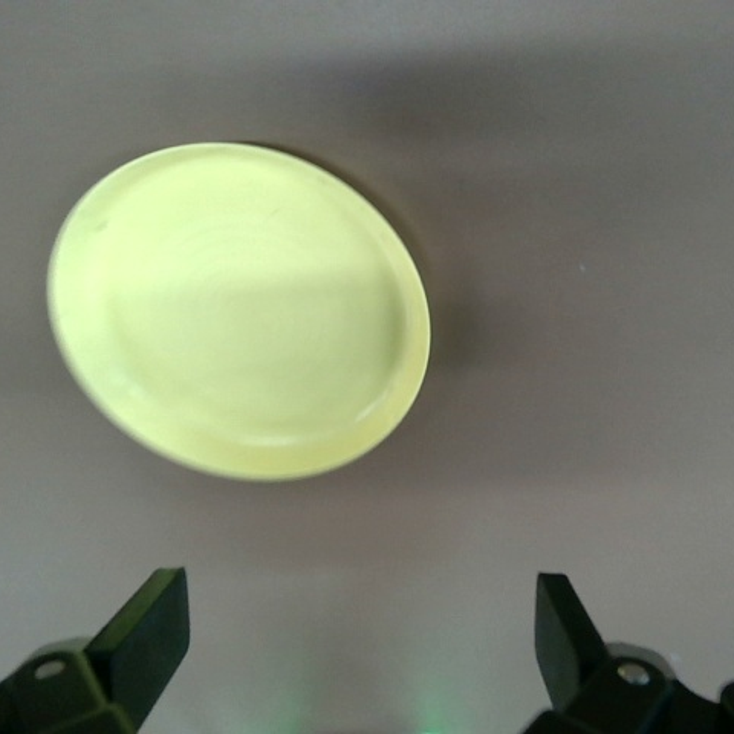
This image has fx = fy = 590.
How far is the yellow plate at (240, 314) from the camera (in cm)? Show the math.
Actual size ≈ 18.9 cm
Opposite edges: (64, 223), (413, 397)
Size in the image = √((413 - 64)² + (397 - 223)²) = 390 px
Distance = focal length × actual size / size in the image = 590 × 18.9 / 390 = 28.6 cm
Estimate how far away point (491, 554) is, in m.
0.396
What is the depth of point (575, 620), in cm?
12.3
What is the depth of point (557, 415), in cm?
33.8
